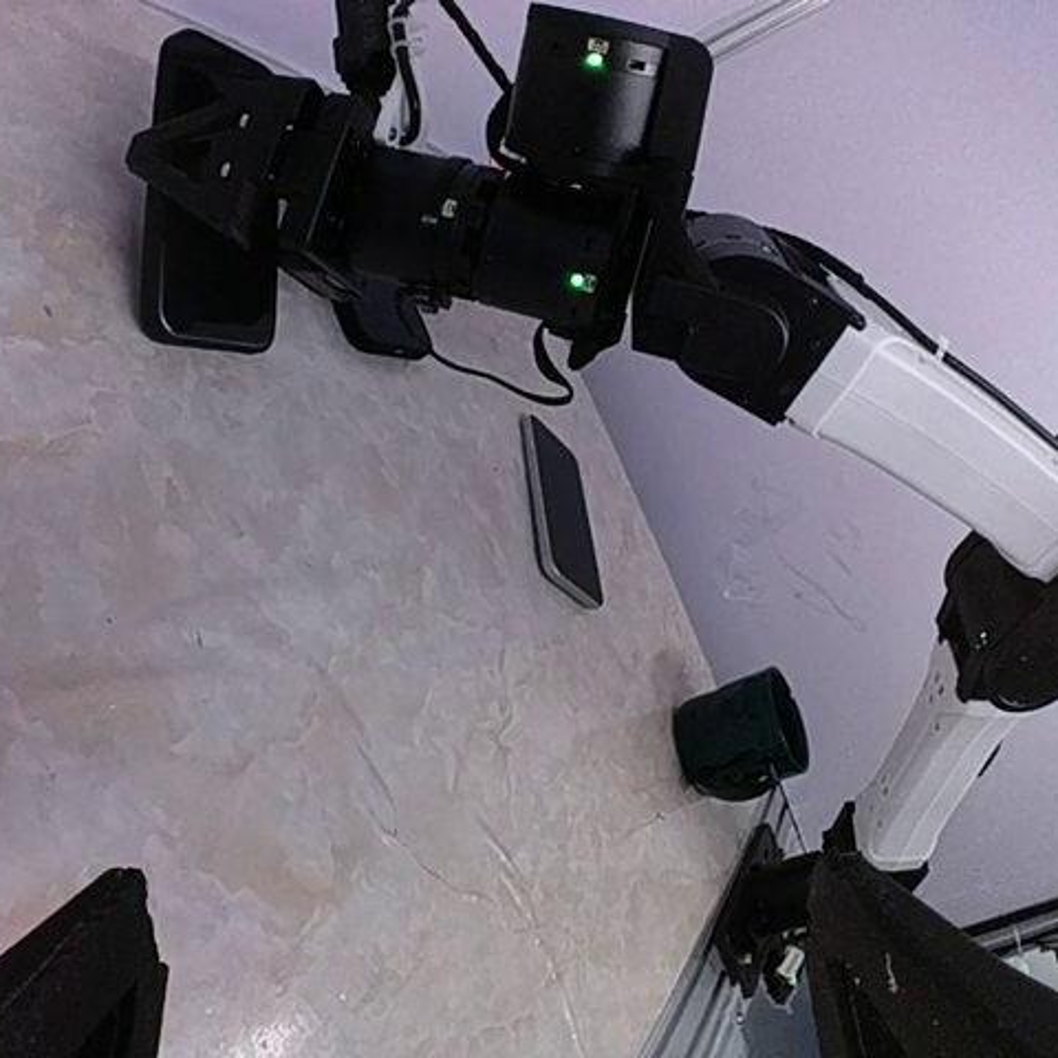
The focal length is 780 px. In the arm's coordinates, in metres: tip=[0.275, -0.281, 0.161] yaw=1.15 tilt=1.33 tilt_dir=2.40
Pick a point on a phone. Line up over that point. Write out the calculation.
Phone: at (565, 545)
Where the gripper would land: (32, 956)
Gap right in the picture ≈ 0.281 m
Gap up in the picture ≈ 0.320 m
Picture right, in the arm's axes = (cos(yaw), sin(yaw)) = (cos(1.15), sin(1.15)) = (0.408, 0.913)
Picture up, in the arm's axes = (-sin(yaw), cos(yaw)) = (-0.913, 0.408)
Move = gap right × picture right + gap up × picture up = 0.281 × (0.408, 0.913) + 0.320 × (-0.913, 0.408) = (-0.178, 0.387) m
Target = tip + move = (0.275, -0.281) + (-0.178, 0.387) = (0.097, 0.106) m
Distance to move = √((-0.178)² + 0.387²) = 0.426 m
Lined up already (within 0.02 m)? 0.426 ≥ 0.02, so no
